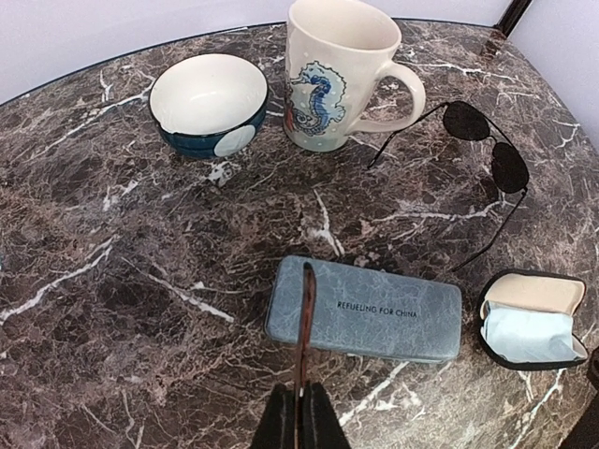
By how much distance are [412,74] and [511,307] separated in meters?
0.241

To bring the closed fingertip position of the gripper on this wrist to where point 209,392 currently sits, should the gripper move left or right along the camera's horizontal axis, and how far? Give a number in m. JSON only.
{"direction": "left", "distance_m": 0.068}

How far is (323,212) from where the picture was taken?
0.303 metres

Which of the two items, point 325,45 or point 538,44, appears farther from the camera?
point 538,44

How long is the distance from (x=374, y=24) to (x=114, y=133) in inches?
11.49

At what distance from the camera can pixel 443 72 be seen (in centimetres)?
42.7

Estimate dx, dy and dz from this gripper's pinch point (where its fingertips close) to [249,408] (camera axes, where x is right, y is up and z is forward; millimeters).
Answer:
(-36, -91, 134)

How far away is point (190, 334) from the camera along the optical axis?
245 mm

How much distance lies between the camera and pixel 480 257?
0.303 m

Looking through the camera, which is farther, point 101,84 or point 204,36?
point 204,36

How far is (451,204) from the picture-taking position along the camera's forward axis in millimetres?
325

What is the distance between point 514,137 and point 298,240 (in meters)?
0.377

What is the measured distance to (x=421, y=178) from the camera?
333 mm

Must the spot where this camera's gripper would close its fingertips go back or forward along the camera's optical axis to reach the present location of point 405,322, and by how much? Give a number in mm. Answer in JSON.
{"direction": "forward", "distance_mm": 141}

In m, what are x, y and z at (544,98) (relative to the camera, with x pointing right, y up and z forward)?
(0.498, 0.250, 0.462)

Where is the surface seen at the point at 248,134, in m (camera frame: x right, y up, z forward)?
(-0.038, 0.080, 0.273)

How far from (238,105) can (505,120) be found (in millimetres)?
405

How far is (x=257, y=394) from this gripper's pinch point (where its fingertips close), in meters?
0.164

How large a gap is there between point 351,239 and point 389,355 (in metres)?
0.113

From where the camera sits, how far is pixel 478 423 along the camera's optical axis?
0.762 ft

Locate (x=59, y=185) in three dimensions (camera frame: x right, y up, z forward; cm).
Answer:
(-25.0, 4.3, 28.2)

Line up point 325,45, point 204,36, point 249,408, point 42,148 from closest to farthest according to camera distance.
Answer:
point 325,45, point 249,408, point 42,148, point 204,36

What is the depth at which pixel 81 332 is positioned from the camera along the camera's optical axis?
0.757 ft

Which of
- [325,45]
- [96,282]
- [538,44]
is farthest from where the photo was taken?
[538,44]

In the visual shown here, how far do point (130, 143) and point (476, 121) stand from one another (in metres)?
0.395

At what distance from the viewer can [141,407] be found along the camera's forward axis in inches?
8.44

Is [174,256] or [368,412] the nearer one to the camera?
[368,412]
